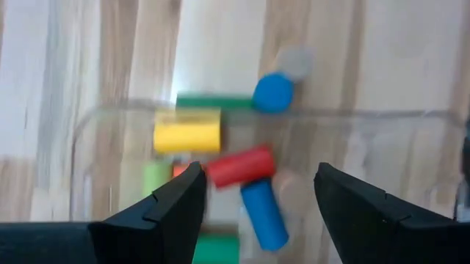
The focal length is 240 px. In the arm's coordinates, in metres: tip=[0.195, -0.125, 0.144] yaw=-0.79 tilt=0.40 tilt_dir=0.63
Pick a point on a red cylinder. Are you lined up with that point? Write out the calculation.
Red cylinder: at (240, 166)
Spot straight below the gripper: (240, 160)
Gap right in the picture ≈ -0.001 m
Gap up in the picture ≈ -0.005 m
Picture right, in the arm's axes = (cos(yaw), sin(yaw)) = (cos(-0.79), sin(-0.79)) = (0.704, -0.710)
Picture up, in the arm's axes = (-sin(yaw), cos(yaw)) = (0.710, 0.704)
Move = gap right × picture right + gap up × picture up = -0.001 × (0.704, -0.710) + (-0.005) × (0.710, 0.704) = (-0.004, -0.003) m
Target = tip + move = (0.195, -0.125) + (-0.004, -0.003) = (0.191, -0.128) m
Length of the move = √((-0.004)² + (-0.003)²) = 0.005 m
Lined up (within 0.02 m)? 0.005 < 0.02, so yes
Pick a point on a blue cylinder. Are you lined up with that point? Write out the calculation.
Blue cylinder: at (264, 215)
Spot straight below the gripper: (240, 160)
Gap right in the picture ≈ 0.021 m
Gap up in the picture ≈ -0.050 m
Picture right, in the arm's axes = (cos(yaw), sin(yaw)) = (cos(-0.79), sin(-0.79)) = (0.704, -0.710)
Picture up, in the arm's axes = (-sin(yaw), cos(yaw)) = (0.710, 0.704)
Move = gap right × picture right + gap up × picture up = 0.021 × (0.704, -0.710) + (-0.050) × (0.710, 0.704) = (-0.021, -0.050) m
Target = tip + move = (0.195, -0.125) + (-0.021, -0.050) = (0.174, -0.175) m
Length of the move = √((-0.021)² + (-0.050)²) = 0.054 m
Lined up (within 0.02 m)? 0.054 ≥ 0.02, so no
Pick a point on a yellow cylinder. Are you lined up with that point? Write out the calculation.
Yellow cylinder: at (186, 136)
Spot straight below the gripper: (240, 160)
Gap right in the picture ≈ -0.050 m
Gap up in the picture ≈ 0.022 m
Picture right, in the arm's axes = (cos(yaw), sin(yaw)) = (cos(-0.79), sin(-0.79)) = (0.704, -0.710)
Picture up, in the arm's axes = (-sin(yaw), cos(yaw)) = (0.710, 0.704)
Move = gap right × picture right + gap up × picture up = -0.050 × (0.704, -0.710) + 0.022 × (0.710, 0.704) = (-0.020, 0.051) m
Target = tip + move = (0.195, -0.125) + (-0.020, 0.051) = (0.175, -0.074) m
Length of the move = √((-0.020)² + 0.051²) = 0.055 m
Lined up (within 0.02 m)? 0.055 ≥ 0.02, so no
